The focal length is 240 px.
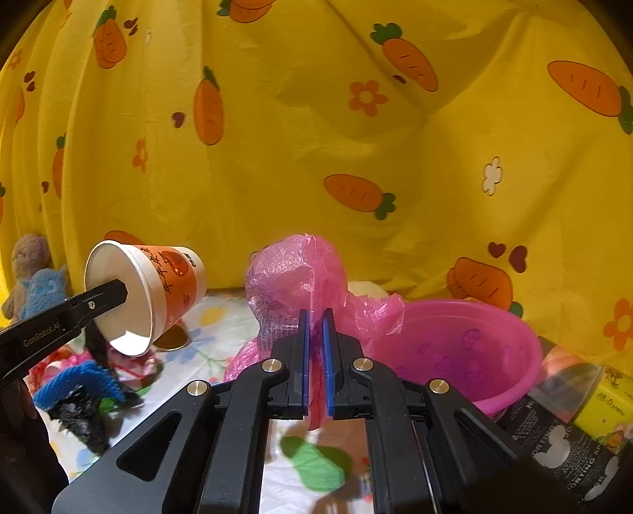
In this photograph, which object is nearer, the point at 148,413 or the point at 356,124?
the point at 148,413

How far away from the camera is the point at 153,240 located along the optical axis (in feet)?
1.550

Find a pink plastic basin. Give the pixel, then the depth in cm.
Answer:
[467, 352], 32.1 cm

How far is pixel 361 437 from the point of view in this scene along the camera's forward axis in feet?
0.681

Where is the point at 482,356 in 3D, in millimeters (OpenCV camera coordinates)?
(262, 153, 294)

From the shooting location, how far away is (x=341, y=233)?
0.560 meters

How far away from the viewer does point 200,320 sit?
17.86 inches

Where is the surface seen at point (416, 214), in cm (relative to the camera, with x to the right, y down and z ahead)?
(24.1, -10.6, 53.9)

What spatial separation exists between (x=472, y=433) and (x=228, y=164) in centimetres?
45.4

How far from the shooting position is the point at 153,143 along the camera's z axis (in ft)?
1.203

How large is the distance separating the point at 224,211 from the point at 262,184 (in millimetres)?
97

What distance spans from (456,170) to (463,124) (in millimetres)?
101

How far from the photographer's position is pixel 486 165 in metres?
0.340

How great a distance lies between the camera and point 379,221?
55.6 cm

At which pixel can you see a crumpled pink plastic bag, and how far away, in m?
(293, 285), 0.140 m

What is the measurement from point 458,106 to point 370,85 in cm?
18.6

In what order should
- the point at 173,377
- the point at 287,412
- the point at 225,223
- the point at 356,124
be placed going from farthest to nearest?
the point at 356,124 → the point at 225,223 → the point at 173,377 → the point at 287,412

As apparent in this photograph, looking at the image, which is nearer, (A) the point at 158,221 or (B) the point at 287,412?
(B) the point at 287,412

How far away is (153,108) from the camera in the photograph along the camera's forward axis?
0.328 meters
